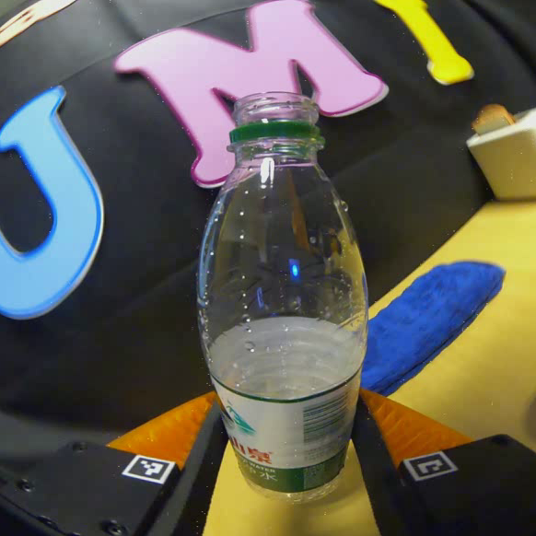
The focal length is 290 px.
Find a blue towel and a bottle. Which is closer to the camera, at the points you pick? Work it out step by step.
Blue towel: at (432, 311), depth ~ 30.9 cm
Bottle: at (281, 270), depth ~ 8.1 cm
Compare the depths: 8.1 < 30.9
Answer: bottle
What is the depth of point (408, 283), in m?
0.464
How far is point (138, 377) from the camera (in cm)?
39.4
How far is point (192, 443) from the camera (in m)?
0.086
